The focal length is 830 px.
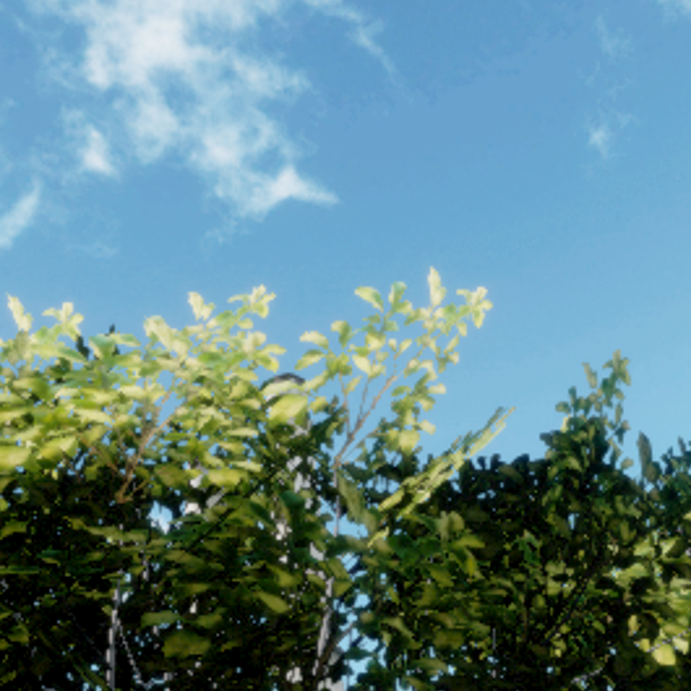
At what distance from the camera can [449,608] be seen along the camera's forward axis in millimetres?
5323

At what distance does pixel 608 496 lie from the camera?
5493mm

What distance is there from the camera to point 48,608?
16.0ft

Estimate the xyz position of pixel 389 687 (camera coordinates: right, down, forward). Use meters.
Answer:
(0.27, 1.93, 4.52)

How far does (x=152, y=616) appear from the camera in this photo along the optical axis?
15.6 feet

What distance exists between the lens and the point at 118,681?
532cm

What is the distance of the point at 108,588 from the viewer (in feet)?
16.3

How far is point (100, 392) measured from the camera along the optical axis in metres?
4.26

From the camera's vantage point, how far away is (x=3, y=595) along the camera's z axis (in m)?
4.71

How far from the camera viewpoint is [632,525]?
4984mm
